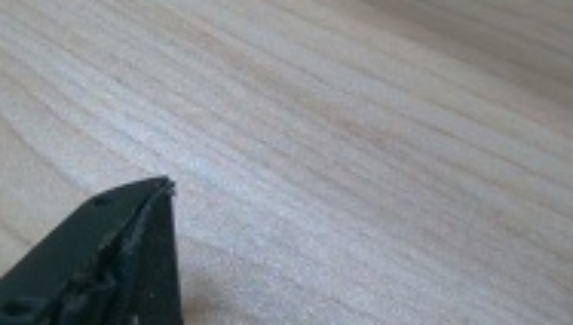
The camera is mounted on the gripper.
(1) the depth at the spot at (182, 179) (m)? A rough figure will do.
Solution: about 0.12 m
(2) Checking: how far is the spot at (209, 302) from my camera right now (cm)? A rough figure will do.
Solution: about 11 cm
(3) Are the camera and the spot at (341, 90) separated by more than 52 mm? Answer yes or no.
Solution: yes
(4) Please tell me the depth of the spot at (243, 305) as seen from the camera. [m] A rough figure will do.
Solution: about 0.10 m
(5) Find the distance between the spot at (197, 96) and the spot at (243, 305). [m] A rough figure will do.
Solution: about 0.04 m
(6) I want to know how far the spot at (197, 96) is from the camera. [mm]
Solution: about 126 mm
